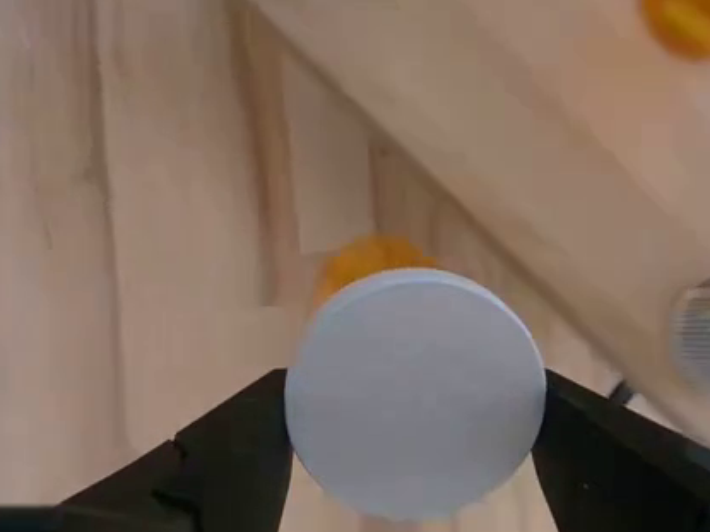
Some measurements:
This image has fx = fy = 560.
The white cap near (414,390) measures 42 mm across.
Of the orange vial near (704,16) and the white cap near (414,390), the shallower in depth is the white cap.
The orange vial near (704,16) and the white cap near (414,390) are 157 mm apart.
